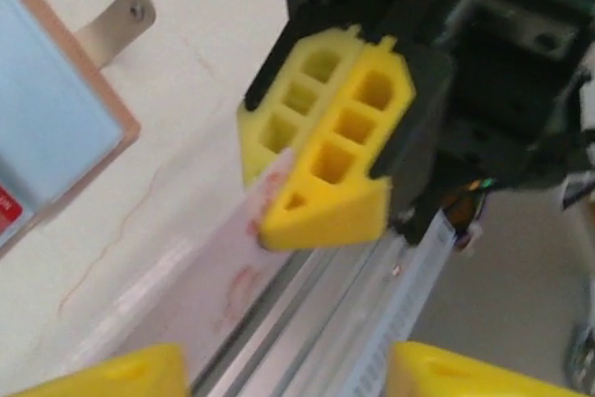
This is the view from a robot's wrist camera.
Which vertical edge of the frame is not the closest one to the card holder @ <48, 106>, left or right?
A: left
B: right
B
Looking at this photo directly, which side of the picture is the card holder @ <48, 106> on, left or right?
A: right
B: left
B
